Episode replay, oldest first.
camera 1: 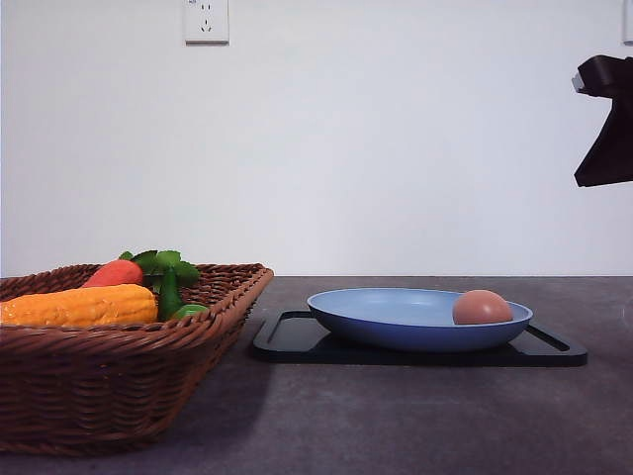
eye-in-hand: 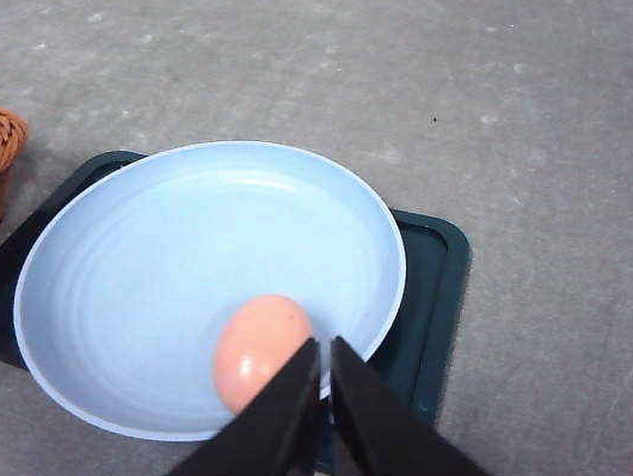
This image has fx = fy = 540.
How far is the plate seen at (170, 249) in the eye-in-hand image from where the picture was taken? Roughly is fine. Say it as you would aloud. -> Thirty-three centimetres.
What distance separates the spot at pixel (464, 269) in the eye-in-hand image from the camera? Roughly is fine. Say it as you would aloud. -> Thirty-one centimetres.
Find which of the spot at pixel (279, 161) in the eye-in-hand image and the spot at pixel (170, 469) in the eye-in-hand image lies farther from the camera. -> The spot at pixel (279, 161) in the eye-in-hand image.
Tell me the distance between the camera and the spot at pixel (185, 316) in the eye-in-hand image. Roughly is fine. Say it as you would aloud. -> Twenty-nine centimetres.
